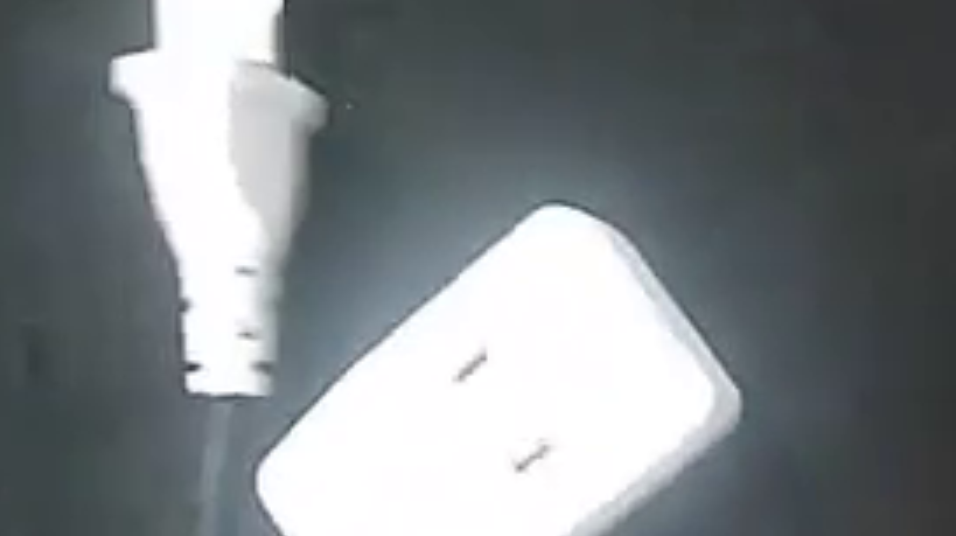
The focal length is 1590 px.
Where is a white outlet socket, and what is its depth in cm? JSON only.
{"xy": [499, 429], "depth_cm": 17.2}
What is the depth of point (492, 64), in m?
0.197
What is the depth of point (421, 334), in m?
0.174
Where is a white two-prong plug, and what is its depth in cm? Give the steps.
Location: (218, 152)
Edge pixels: (148, 182), (311, 140)
Size in the image = sqrt((311 - 148)^2 + (182 - 140)^2) = 168 px
True size ≈ 2.0 cm
Depth = focal length * true size / size in the image = 1590 * 2.0 / 168 = 18.9 cm
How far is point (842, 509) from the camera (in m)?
0.185
